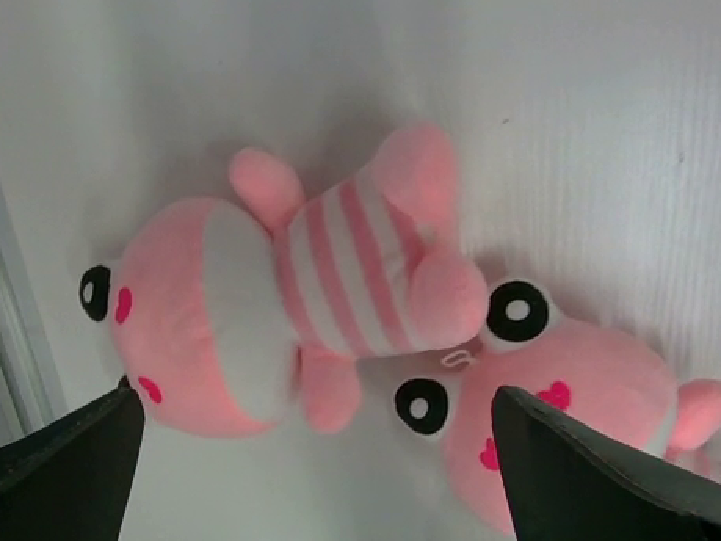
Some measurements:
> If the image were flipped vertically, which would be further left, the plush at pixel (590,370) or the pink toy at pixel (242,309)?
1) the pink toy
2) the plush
1) the pink toy
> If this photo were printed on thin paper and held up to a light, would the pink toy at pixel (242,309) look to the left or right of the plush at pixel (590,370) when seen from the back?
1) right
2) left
1) right
